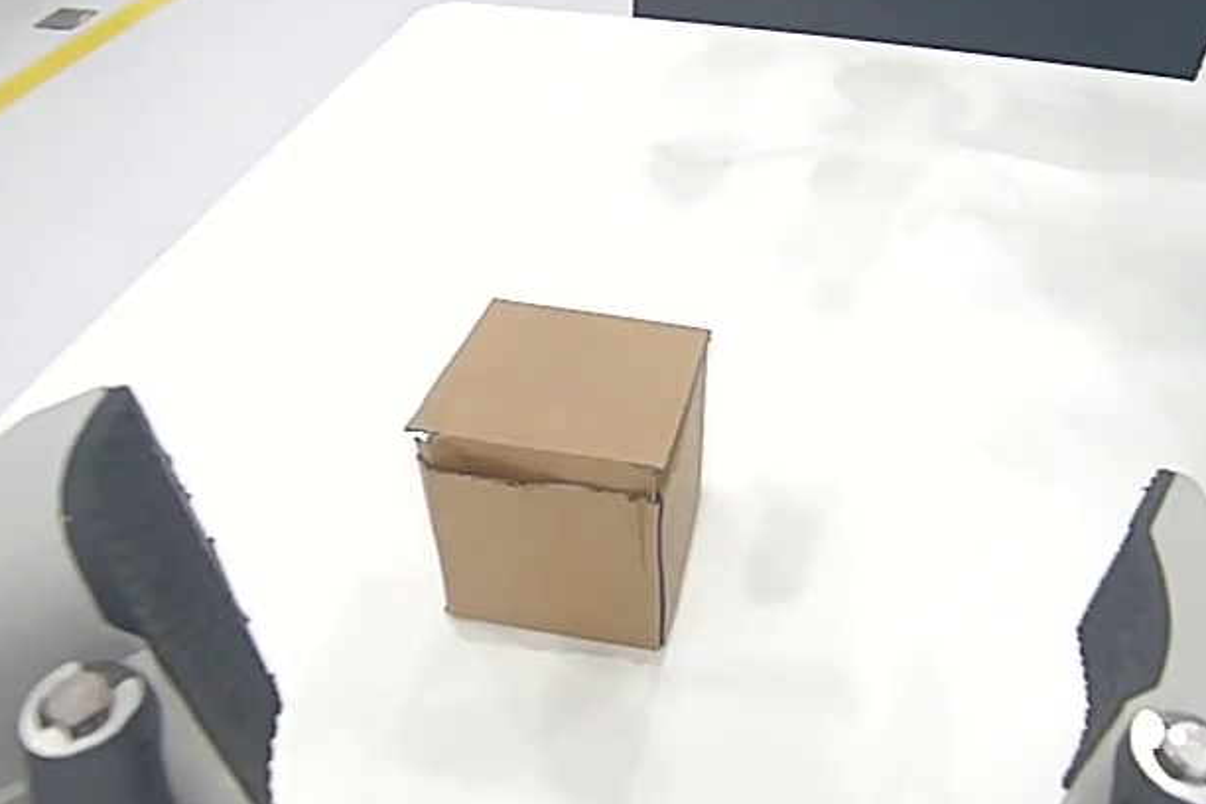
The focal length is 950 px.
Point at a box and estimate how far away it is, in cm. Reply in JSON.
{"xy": [558, 438], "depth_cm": 28.0}
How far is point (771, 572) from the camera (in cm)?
35.2
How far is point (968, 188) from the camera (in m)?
0.546
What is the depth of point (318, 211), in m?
0.527
